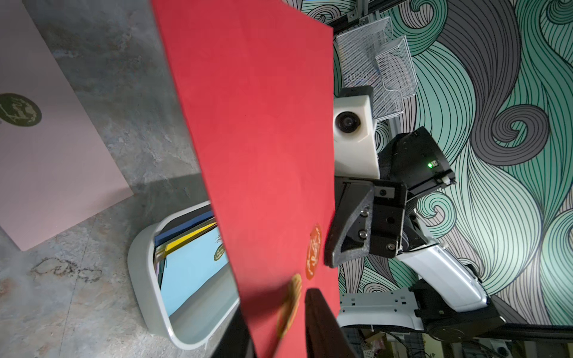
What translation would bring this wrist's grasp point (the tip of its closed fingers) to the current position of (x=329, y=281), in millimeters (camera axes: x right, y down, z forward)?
(38, 24, 66)

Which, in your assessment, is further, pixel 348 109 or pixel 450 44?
pixel 450 44

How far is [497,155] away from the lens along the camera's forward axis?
602 mm

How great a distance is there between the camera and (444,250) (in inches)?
12.84

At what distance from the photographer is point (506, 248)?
617 millimetres

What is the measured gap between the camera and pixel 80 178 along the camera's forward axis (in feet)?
0.751

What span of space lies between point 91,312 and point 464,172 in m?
0.902

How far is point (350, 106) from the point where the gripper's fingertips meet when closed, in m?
0.150

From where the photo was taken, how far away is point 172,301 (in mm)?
271

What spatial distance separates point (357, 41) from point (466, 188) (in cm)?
54.9

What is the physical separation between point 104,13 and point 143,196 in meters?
0.251

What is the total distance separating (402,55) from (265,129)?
66.7cm

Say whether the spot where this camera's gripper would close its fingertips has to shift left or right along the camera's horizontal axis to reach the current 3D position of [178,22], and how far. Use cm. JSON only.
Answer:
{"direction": "left", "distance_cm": 2.1}

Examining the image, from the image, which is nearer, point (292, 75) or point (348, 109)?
point (292, 75)

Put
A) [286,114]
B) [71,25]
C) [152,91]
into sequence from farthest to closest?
[152,91] → [71,25] → [286,114]

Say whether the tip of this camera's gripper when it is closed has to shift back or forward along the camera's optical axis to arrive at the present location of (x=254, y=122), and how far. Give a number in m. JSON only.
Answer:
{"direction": "back", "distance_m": 0.035}

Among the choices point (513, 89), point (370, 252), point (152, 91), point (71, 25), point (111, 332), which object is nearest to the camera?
point (370, 252)

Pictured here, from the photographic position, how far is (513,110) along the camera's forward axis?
1.901ft

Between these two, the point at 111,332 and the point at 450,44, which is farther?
the point at 450,44

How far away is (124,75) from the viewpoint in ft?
0.973

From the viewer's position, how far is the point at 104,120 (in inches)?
10.30

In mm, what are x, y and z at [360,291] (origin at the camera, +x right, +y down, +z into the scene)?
(317, 413, 812)

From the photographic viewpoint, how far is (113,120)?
27.2cm

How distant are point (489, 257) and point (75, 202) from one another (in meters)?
0.996

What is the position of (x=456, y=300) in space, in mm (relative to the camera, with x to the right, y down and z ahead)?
(311, 198, 359)

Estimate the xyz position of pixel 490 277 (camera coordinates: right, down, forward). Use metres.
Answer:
(0.663, 0.285, 0.639)

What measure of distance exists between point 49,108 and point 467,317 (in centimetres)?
67.4
